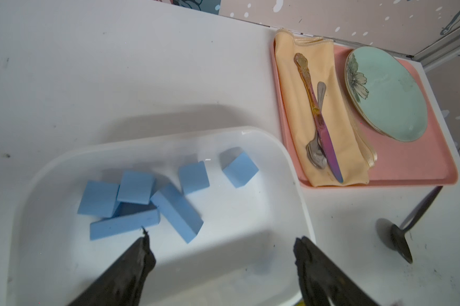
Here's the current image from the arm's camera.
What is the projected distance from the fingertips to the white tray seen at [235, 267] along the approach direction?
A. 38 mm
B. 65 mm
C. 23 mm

B

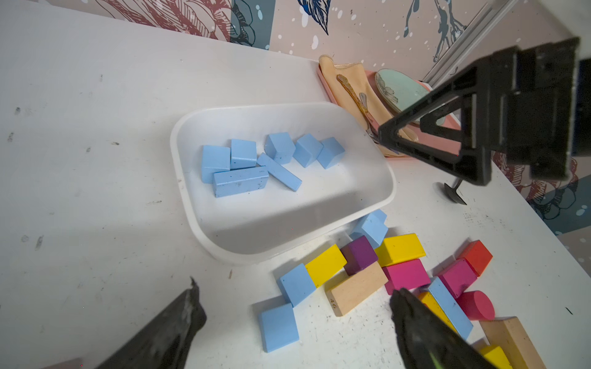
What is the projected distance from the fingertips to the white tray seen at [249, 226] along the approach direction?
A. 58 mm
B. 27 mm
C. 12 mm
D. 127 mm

D

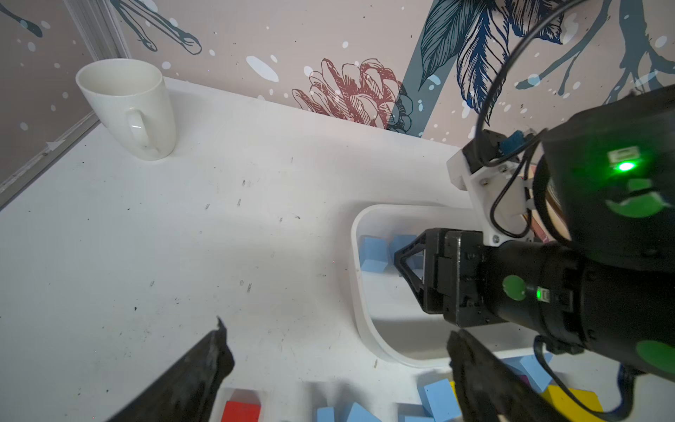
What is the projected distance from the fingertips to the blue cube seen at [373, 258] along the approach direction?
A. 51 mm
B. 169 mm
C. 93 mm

B

